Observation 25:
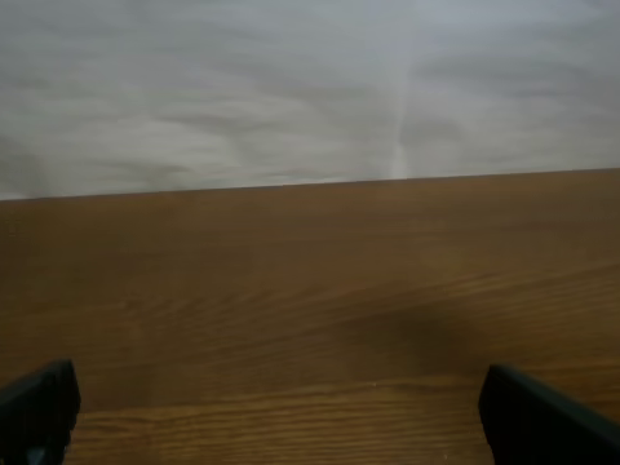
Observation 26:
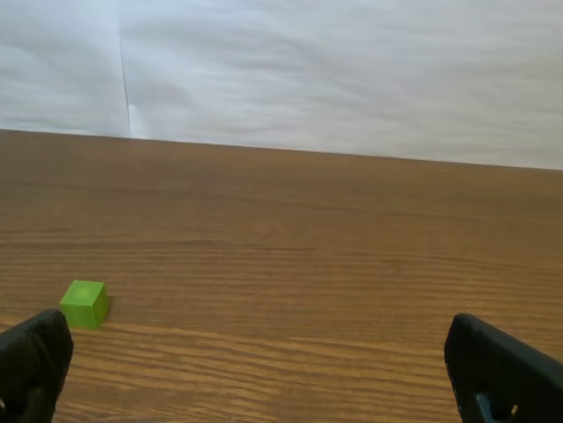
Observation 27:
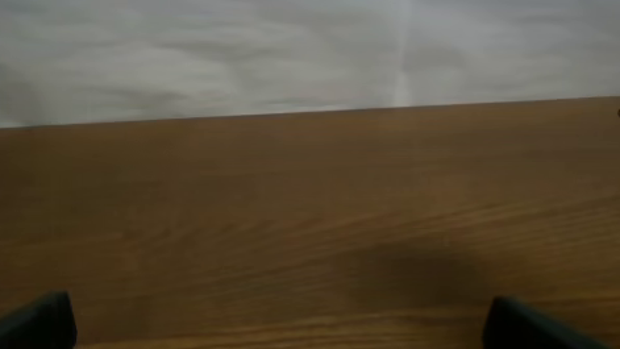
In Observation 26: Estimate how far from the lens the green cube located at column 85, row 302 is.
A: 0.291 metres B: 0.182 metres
A
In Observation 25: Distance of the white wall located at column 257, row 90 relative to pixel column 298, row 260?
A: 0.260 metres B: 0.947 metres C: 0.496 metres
A
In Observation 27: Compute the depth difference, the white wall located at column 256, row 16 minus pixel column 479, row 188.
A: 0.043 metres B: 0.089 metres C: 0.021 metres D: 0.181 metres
B
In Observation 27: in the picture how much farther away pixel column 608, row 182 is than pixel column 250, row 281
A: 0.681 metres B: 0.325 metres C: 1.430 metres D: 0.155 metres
D
